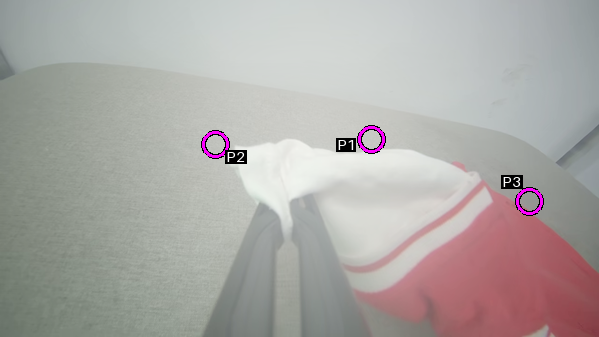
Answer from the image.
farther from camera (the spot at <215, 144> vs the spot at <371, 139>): The spot at <371, 139>.
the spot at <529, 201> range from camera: 32.4 cm.
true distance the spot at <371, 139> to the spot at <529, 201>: 25.0 cm.
